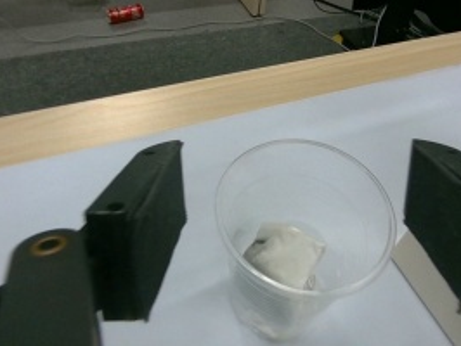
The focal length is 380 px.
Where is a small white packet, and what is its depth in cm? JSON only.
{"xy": [286, 256], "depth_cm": 19.0}
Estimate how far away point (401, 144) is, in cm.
30.8
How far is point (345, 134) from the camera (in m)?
0.31
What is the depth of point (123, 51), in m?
1.41
